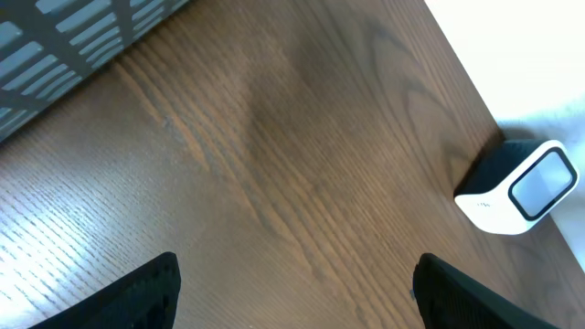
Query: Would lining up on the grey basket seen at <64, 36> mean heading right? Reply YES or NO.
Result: NO
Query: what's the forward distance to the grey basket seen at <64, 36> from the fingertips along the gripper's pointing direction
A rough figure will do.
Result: 76 mm
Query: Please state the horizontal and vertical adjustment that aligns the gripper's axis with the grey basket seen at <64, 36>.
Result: left 105 mm, up 66 mm
